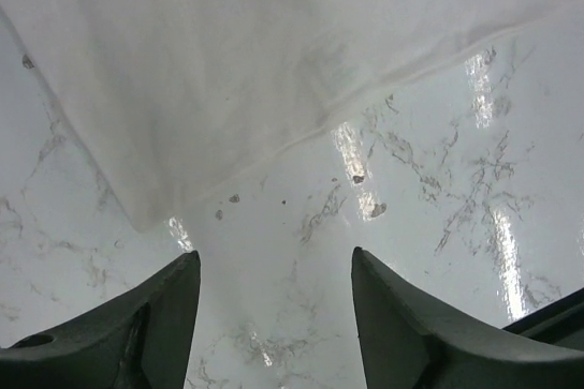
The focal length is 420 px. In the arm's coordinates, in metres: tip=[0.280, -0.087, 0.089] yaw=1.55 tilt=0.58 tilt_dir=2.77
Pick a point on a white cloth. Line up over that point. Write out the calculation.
White cloth: at (190, 61)
Where the gripper would land: (242, 192)
Error right in the picture ≈ -0.022 m
Error up in the picture ≈ 0.066 m
Picture right, in the arm's axes = (cos(yaw), sin(yaw)) = (cos(1.55), sin(1.55)) = (0.021, 1.000)
Picture up, in the arm's axes = (-sin(yaw), cos(yaw)) = (-1.000, 0.021)
Move = error right * picture right + error up * picture up = -0.022 * (0.021, 1.000) + 0.066 * (-1.000, 0.021) = (-0.066, -0.021) m
New position = tip + move = (0.280, -0.087) + (-0.066, -0.021) = (0.214, -0.108) m
Length of the move = sqrt((-0.066)^2 + (-0.021)^2) = 0.069 m
Lined up to begin with (within 0.02 m)? 0.069 >= 0.02, so no
